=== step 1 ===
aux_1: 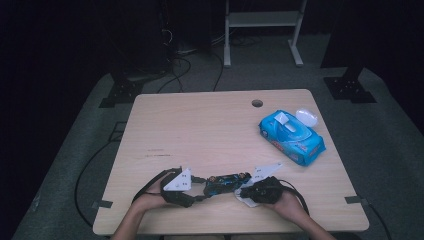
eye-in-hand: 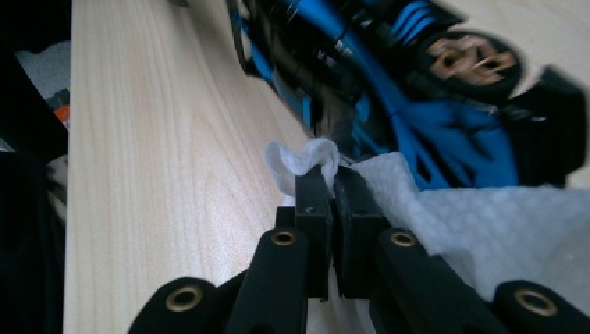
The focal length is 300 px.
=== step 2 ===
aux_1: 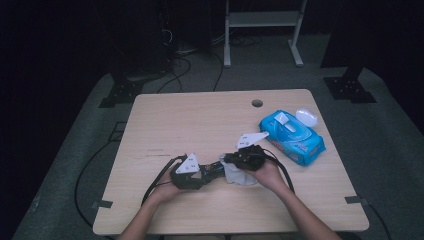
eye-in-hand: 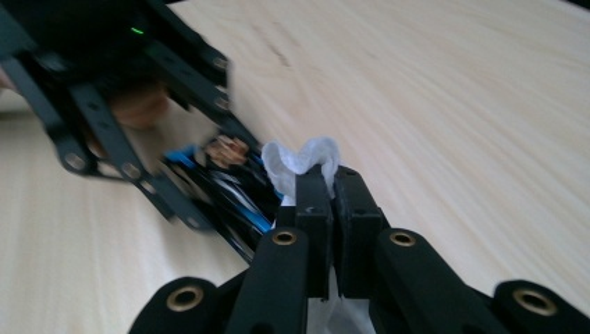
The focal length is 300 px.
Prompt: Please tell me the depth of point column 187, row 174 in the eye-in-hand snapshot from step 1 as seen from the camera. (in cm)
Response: 13.9 centimeters

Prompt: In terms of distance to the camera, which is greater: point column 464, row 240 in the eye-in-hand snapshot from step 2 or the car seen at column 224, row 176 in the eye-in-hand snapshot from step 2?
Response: Point column 464, row 240 in the eye-in-hand snapshot from step 2

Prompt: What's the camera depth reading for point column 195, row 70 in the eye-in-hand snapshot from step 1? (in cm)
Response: 17.6 centimeters

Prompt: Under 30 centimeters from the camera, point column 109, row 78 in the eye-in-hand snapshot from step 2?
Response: Yes

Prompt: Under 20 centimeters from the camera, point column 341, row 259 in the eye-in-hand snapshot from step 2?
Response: Yes

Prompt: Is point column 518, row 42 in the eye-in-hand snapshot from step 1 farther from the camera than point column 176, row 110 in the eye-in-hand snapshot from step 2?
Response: No

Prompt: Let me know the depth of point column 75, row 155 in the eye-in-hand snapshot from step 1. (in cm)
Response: 15.5 centimeters

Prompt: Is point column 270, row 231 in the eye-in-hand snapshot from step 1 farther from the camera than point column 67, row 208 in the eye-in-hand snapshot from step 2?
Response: No

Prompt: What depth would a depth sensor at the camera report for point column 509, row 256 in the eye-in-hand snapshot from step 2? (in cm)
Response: 16.9 centimeters

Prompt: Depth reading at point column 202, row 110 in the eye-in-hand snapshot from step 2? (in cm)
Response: 16.1 centimeters

